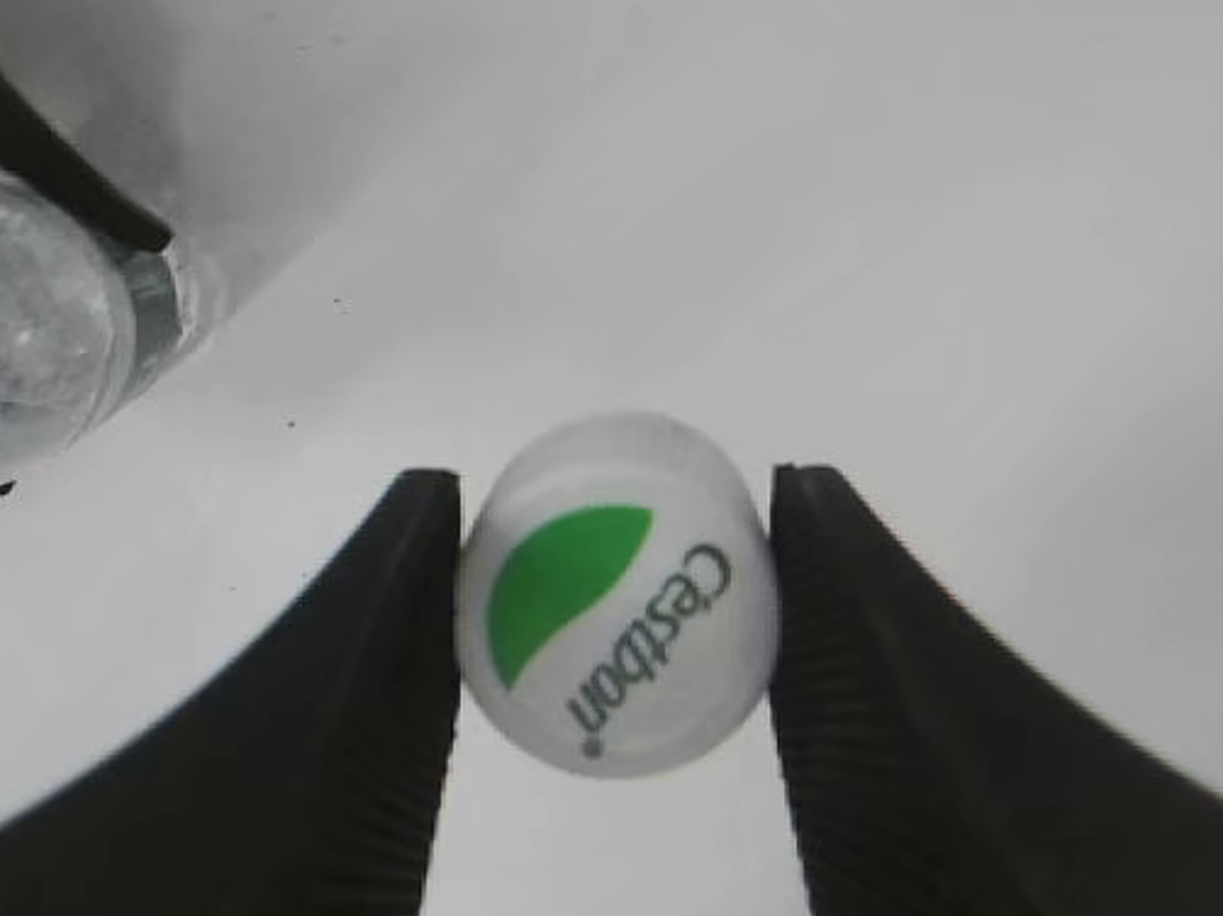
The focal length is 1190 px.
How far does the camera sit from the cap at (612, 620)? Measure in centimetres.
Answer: 10.8
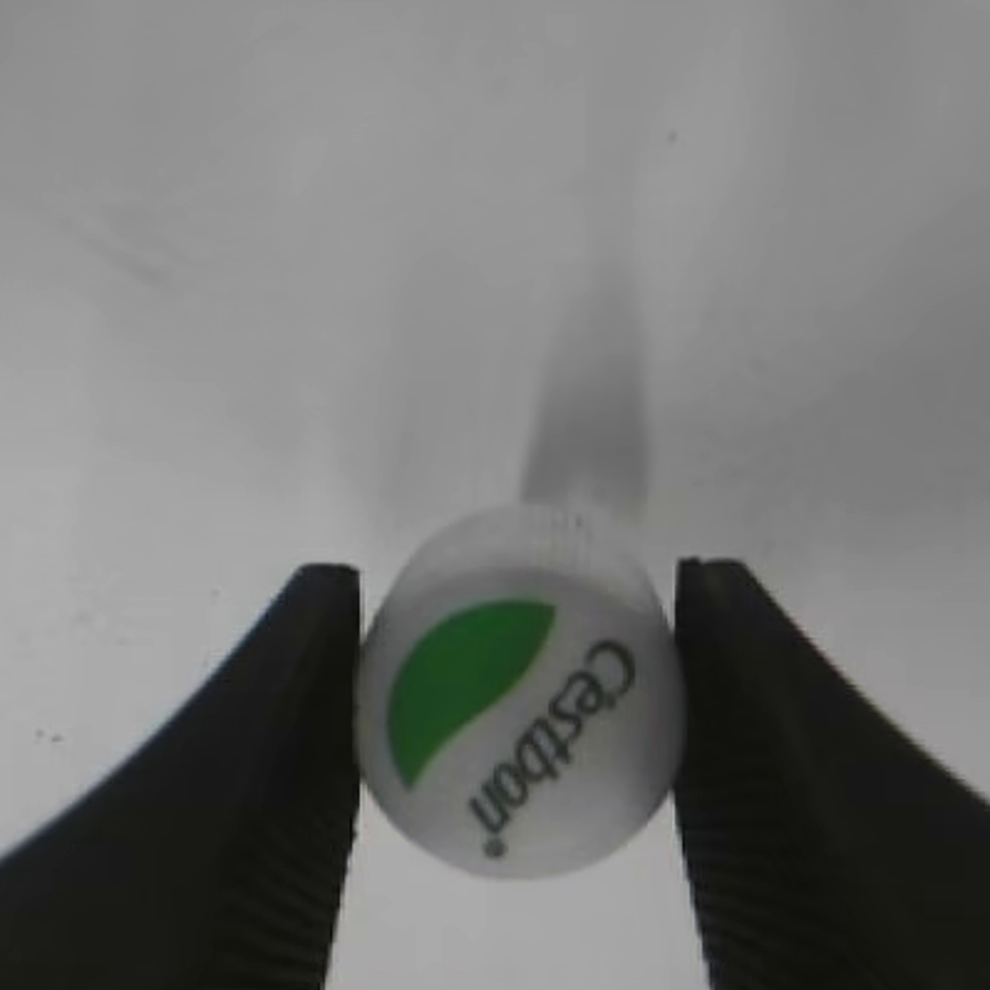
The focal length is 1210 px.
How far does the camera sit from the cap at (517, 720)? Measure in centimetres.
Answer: 10.8
